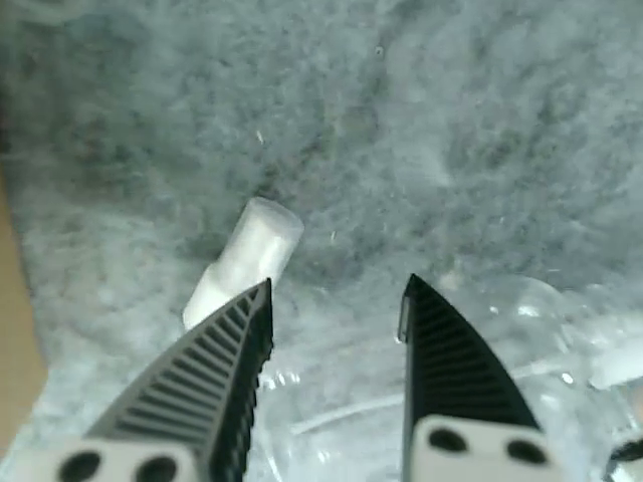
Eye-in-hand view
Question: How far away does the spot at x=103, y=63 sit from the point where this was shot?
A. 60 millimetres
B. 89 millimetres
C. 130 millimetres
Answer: C

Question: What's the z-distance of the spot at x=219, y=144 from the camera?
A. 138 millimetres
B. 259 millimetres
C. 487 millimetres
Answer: A

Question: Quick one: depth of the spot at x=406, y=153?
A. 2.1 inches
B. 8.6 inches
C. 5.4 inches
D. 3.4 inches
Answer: C

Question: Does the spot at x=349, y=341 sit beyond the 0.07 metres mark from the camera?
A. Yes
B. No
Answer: A

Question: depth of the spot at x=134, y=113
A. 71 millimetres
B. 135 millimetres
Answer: B

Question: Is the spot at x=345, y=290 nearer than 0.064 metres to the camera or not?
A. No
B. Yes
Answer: A

